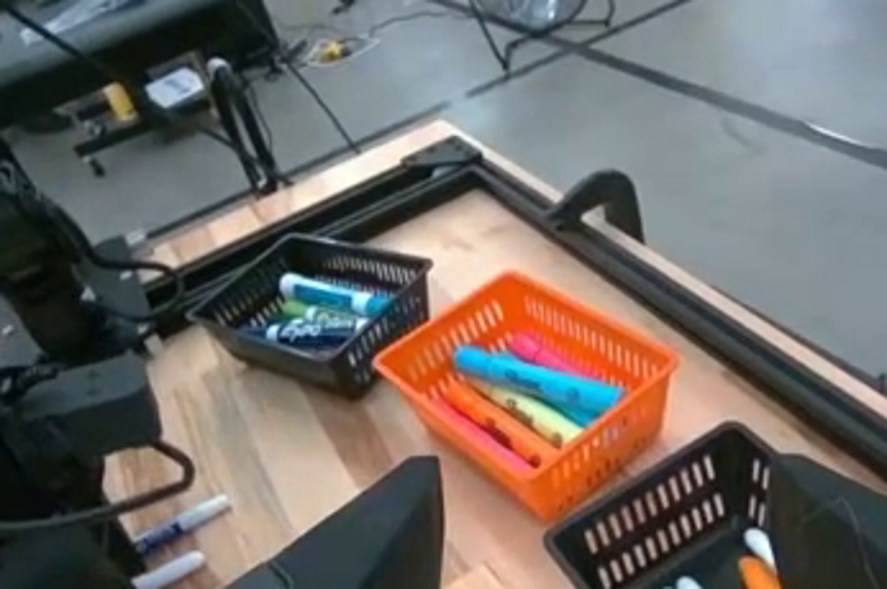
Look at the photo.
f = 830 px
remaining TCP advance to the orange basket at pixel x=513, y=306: 42.1 cm.
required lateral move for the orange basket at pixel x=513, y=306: Left.
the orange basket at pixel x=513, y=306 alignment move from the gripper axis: Left 1.9 cm, then down 11.6 cm.
